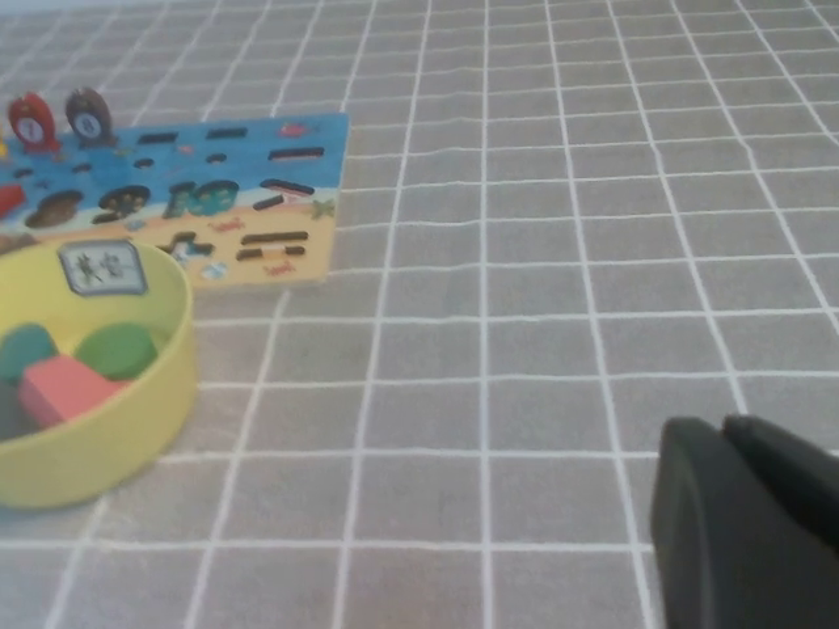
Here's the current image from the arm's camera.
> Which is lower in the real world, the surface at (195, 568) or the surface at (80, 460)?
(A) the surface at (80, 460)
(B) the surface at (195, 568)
B
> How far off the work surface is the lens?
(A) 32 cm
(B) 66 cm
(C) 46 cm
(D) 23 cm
D
